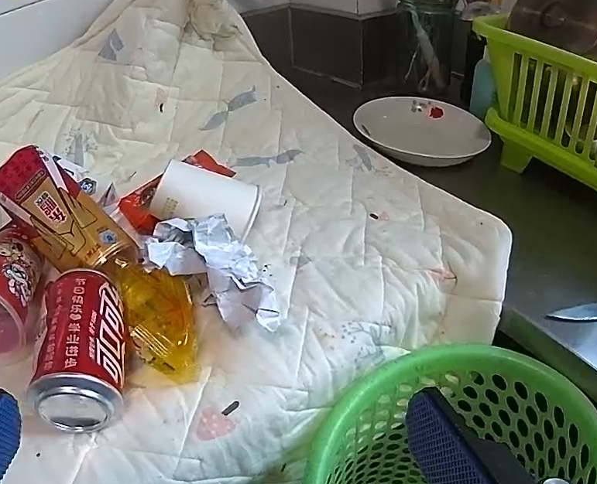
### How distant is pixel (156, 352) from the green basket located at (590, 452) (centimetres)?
It comes to 37.1 centimeters.

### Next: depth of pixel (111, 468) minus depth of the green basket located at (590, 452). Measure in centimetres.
Something like -5.6 centimeters.

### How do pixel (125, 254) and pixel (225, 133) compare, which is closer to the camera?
Pixel (125, 254) is in front.

